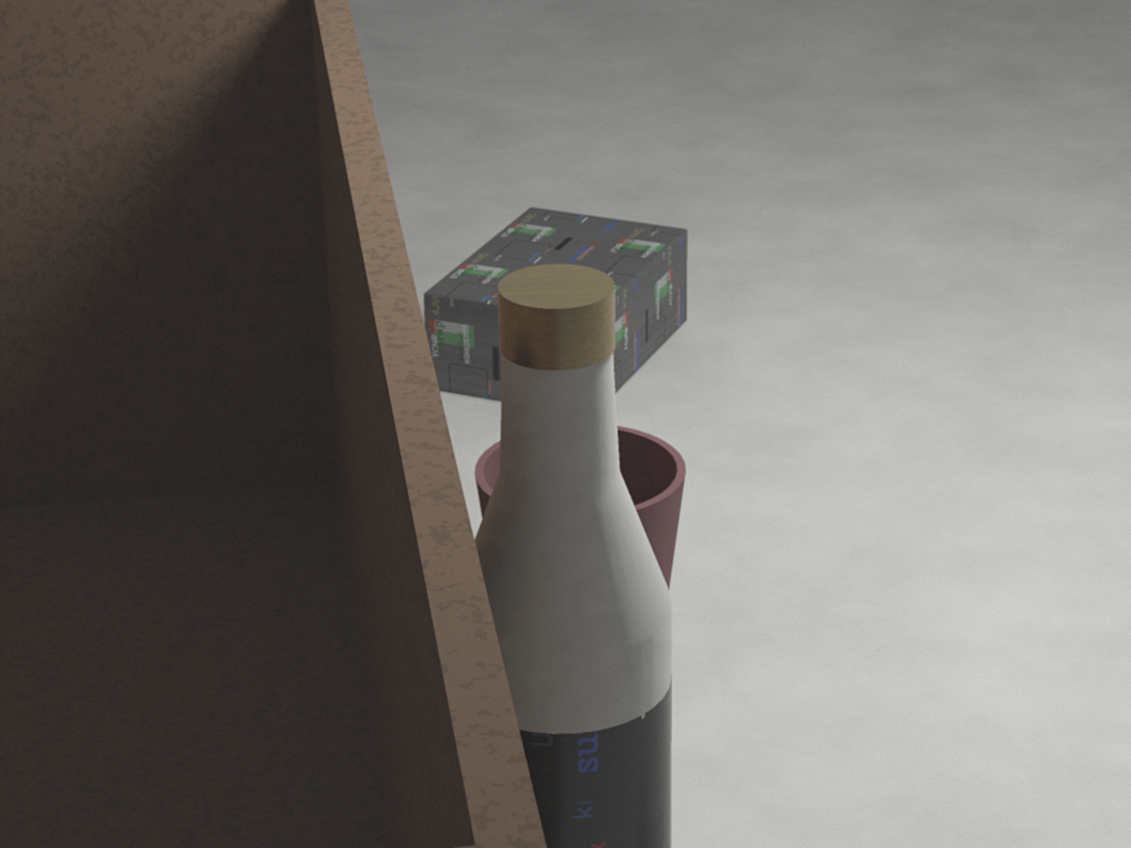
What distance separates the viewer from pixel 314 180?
39.00 inches

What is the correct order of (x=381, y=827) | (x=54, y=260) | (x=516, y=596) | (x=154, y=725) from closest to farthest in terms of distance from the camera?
1. (x=516, y=596)
2. (x=381, y=827)
3. (x=154, y=725)
4. (x=54, y=260)

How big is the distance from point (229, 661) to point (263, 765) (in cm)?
7.2

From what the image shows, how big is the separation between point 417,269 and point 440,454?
0.696 metres

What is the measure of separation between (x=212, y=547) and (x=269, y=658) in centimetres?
9.1

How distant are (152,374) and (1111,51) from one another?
2.603 feet

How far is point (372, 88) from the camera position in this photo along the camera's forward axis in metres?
1.538

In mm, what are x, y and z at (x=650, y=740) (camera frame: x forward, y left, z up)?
(681, -23, -86)

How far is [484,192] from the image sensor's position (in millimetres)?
1369

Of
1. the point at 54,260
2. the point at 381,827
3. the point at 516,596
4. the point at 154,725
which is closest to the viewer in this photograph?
the point at 516,596

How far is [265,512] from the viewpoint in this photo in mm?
1026

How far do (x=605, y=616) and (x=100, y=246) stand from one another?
15.86 inches

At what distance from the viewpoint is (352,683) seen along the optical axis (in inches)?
35.62

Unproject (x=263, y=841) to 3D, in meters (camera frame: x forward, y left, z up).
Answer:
(0.817, 0.098, -0.136)

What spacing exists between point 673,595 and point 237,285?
0.704ft

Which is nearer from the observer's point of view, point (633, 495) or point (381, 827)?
point (381, 827)

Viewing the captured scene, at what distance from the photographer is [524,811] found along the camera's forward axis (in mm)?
450

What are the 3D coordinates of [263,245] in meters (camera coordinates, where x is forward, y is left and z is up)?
(0.999, 0.120, 0.071)

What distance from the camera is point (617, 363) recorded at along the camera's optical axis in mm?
1127

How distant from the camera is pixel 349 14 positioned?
0.906 metres

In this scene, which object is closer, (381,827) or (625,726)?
(625,726)

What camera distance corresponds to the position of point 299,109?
97.7 cm

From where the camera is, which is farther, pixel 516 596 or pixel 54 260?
pixel 54 260
